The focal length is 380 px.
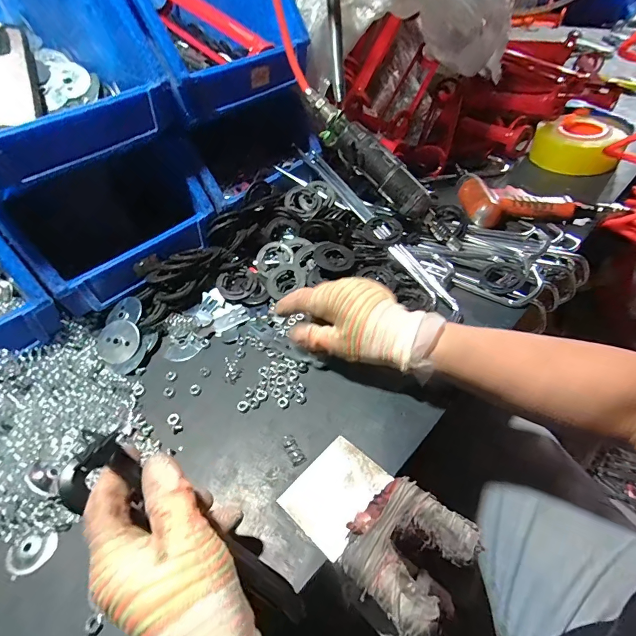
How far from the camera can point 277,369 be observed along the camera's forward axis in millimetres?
382

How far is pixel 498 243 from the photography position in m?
0.47

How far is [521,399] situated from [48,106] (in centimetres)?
57.7

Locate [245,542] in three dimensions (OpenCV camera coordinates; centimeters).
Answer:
(-5.3, 16.5, 27.7)

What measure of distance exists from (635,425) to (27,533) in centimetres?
46.6

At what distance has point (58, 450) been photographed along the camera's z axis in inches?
12.73

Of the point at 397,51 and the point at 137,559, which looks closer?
the point at 137,559

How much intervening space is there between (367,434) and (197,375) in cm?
18.0

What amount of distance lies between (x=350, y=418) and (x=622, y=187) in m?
0.55

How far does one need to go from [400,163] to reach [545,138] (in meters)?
0.33

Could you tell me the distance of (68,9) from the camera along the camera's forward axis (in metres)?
0.41

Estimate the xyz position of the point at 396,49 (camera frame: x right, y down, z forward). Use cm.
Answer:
(16.0, -54.6, 76.8)

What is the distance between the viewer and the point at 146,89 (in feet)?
1.24

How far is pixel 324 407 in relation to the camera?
0.35m

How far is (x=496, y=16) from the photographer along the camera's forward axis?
54.5cm

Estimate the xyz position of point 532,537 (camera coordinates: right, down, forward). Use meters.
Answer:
(0.226, 0.232, 0.399)

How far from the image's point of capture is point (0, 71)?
39.9 centimetres

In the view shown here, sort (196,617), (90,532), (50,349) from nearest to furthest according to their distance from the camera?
(196,617) → (90,532) → (50,349)

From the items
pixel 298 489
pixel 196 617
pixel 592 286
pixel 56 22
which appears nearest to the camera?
pixel 196 617

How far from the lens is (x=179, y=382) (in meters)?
0.38

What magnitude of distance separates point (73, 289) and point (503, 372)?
0.42 meters

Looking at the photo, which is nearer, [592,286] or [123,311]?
[123,311]

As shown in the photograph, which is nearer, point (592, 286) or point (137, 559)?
point (137, 559)
